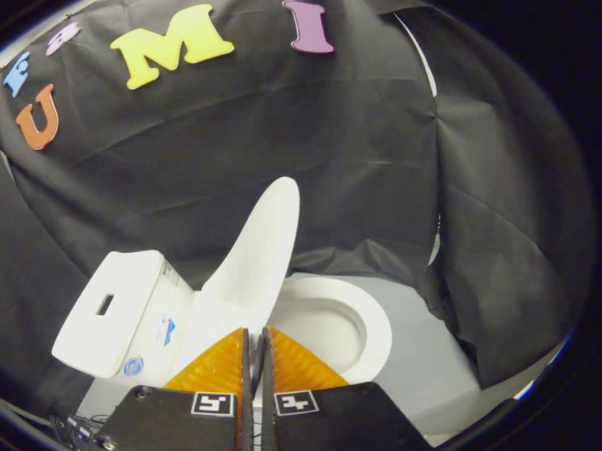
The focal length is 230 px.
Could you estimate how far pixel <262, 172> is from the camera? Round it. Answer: 88 centimeters
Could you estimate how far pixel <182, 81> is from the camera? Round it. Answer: 56 centimeters
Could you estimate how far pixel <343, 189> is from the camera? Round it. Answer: 97 centimeters
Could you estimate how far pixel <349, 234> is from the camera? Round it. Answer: 112 centimeters
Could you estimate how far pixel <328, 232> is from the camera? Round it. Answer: 112 centimeters
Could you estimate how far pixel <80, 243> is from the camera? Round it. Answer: 88 centimeters
